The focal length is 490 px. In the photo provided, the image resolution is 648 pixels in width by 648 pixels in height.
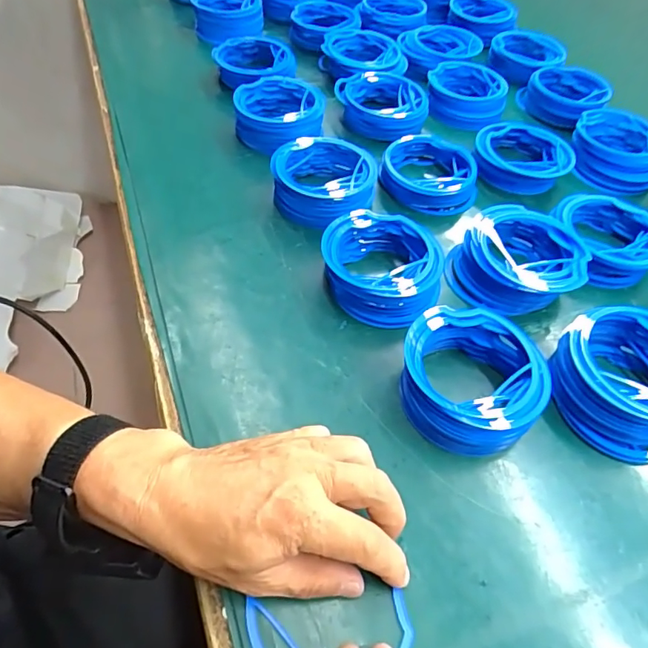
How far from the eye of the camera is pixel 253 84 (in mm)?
567

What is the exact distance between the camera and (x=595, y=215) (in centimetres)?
49.5

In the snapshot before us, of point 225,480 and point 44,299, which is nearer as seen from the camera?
point 225,480

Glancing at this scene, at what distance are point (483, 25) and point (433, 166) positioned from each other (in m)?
0.358

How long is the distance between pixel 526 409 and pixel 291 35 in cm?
66.2

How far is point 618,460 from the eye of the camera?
1.141 feet

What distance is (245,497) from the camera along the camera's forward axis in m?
0.255

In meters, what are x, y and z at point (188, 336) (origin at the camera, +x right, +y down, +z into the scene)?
(-0.106, 0.010, 0.385)

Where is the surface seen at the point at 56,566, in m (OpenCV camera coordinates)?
(-0.225, 0.205, 0.415)

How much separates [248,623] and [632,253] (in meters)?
0.432

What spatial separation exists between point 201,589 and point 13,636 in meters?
0.198

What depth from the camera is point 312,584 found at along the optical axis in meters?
0.267

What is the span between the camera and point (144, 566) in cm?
29.8

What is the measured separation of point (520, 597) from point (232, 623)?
0.545 ft

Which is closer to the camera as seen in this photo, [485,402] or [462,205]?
[485,402]

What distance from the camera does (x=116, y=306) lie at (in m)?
1.353

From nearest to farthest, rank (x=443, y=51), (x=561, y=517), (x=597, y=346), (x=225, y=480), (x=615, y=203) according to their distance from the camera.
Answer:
(x=225, y=480)
(x=561, y=517)
(x=597, y=346)
(x=615, y=203)
(x=443, y=51)

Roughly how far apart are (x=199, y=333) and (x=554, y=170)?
40.2 cm

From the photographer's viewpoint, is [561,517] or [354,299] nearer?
[561,517]

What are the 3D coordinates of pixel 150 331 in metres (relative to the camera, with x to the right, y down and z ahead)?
(-0.136, 0.006, 0.388)

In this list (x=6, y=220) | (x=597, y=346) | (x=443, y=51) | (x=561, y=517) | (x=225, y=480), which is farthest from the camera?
(x=6, y=220)

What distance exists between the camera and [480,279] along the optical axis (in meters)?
0.428

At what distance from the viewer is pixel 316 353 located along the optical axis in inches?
15.08
